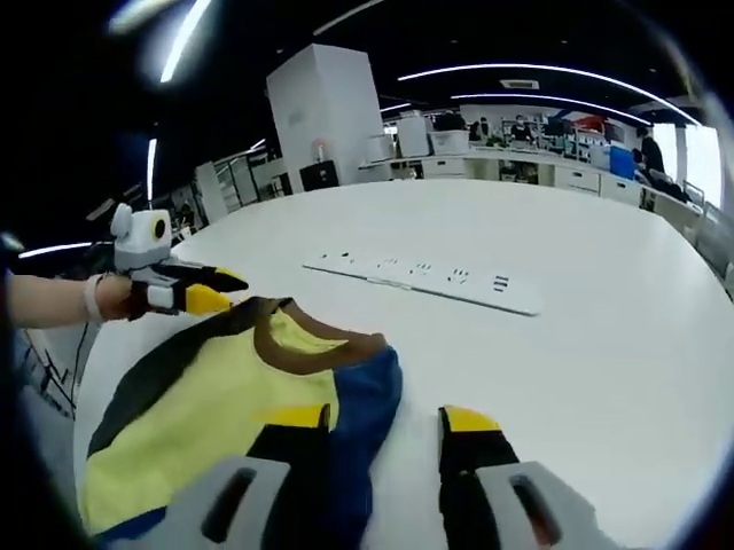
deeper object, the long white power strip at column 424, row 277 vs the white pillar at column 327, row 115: white pillar
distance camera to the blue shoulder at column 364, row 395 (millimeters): 131
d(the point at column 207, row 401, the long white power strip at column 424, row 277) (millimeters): 232
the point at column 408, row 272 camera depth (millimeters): 258
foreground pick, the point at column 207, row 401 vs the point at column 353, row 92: point at column 207, row 401
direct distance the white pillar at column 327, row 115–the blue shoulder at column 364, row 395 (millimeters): 2810
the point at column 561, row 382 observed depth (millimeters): 114
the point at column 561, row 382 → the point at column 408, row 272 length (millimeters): 184
